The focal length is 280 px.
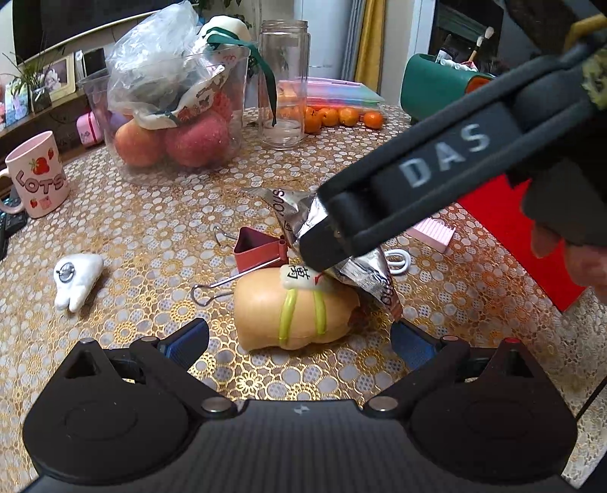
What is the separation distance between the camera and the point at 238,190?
0.294 m

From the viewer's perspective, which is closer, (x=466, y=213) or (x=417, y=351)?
(x=417, y=351)

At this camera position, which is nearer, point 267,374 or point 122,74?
point 267,374

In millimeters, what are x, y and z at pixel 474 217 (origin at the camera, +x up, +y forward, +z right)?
(40, 281, 200)

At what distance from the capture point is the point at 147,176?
11.93 inches

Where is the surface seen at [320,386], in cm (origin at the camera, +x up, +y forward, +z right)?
(-8.0, 15.6, 1.2)

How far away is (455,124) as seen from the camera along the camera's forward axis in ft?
0.199

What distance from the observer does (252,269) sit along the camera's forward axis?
168 millimetres

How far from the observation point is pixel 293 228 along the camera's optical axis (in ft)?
0.473

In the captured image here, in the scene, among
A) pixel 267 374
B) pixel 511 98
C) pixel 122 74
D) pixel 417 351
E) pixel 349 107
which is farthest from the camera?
pixel 349 107

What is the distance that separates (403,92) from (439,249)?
362mm

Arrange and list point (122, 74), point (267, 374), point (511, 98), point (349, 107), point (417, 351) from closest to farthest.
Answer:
point (511, 98) → point (417, 351) → point (267, 374) → point (122, 74) → point (349, 107)

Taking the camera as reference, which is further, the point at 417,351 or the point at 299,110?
the point at 299,110

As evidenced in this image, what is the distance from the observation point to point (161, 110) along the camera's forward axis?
251 mm

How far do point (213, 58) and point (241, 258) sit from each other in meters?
0.235

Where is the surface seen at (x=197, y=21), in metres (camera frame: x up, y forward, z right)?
(0.309, 0.267, -0.137)

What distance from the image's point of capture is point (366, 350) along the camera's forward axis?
173mm

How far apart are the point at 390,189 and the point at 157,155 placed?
305mm

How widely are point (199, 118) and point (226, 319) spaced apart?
229mm

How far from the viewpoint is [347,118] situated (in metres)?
0.429

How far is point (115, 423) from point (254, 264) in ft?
0.419

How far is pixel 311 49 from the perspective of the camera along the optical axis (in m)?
1.275

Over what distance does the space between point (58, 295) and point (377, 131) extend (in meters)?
0.487
